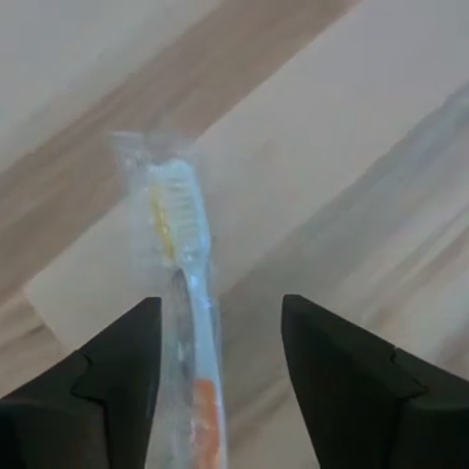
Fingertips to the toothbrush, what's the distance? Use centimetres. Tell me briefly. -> Roughly 4.3 centimeters.
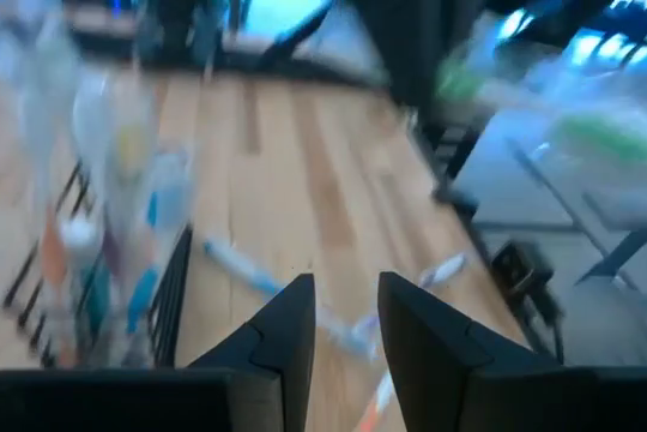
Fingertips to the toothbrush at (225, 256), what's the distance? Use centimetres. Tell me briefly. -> Roughly 26.9 centimeters.
